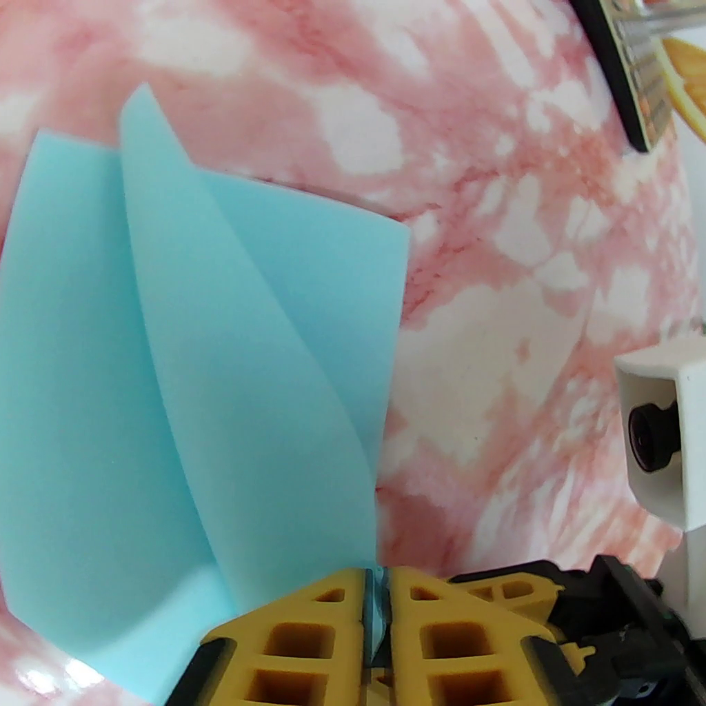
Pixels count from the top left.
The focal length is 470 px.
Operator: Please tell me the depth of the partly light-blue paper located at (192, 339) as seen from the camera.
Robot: 0.089 m
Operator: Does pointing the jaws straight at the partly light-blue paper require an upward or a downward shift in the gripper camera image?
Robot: up
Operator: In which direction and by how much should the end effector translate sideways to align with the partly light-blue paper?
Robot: left: 0.030 m
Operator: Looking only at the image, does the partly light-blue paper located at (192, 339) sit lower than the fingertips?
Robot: no
